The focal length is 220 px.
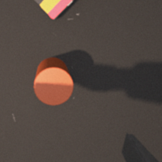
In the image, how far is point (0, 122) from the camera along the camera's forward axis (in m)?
0.220

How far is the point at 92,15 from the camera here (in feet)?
0.679

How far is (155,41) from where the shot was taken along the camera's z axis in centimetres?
22.1

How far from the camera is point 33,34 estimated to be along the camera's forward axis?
0.666ft

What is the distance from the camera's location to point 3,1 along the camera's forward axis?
0.192 meters
